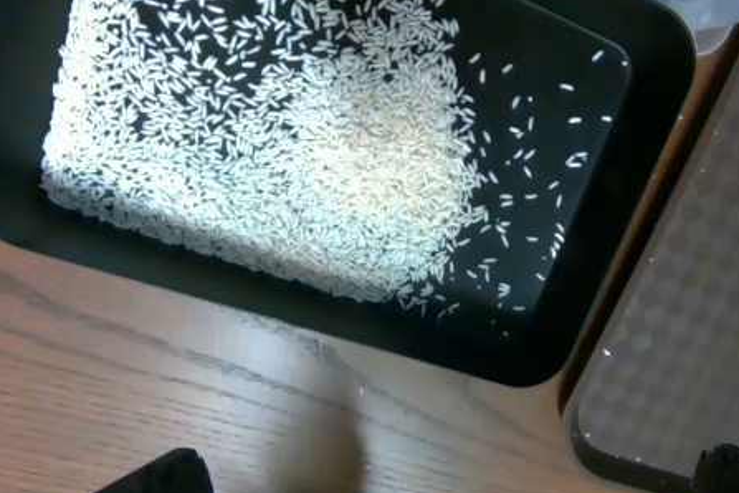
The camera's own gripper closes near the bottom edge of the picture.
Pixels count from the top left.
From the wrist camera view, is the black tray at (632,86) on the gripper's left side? No.
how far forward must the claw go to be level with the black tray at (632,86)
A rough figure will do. Around 0.22 m.
